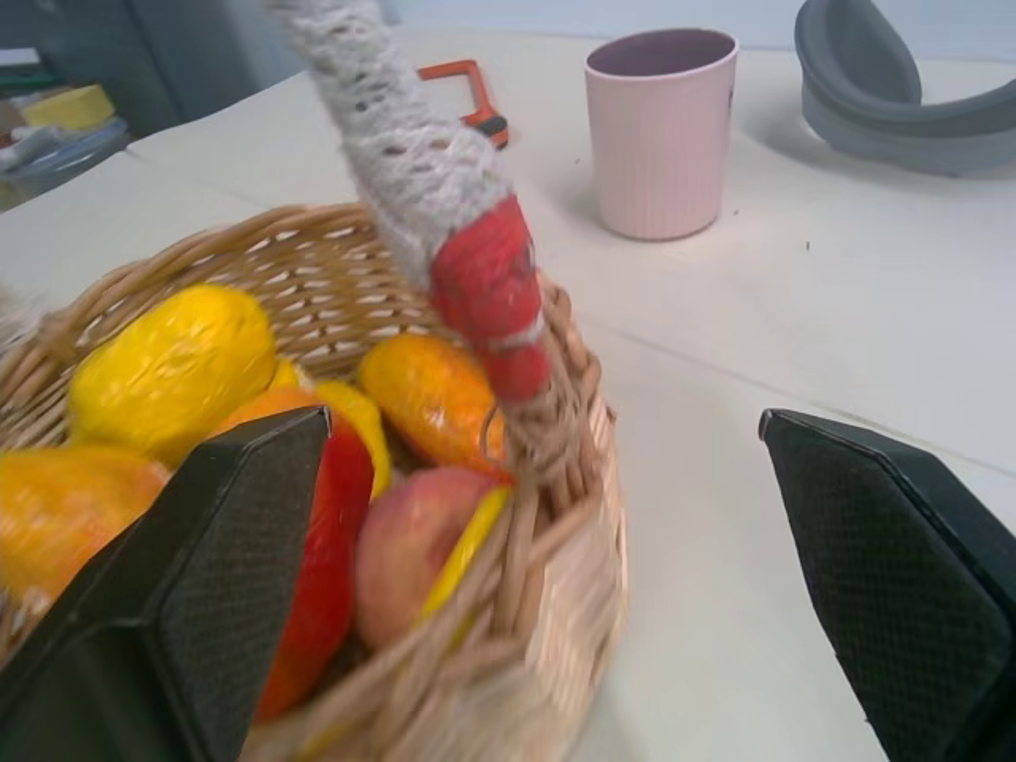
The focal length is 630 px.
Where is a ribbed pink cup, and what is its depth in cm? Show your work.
Position in the image: (661, 130)
Endpoints: (591, 134), (727, 134)
Span in the image = 727 - 591 = 136 px
Actual span ≈ 7.1 cm
Depth = focal length · actual span / span in the image = 630 · 7.1 / 136 = 32.9 cm
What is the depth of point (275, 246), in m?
0.24
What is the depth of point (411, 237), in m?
0.08
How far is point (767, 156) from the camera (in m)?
0.40
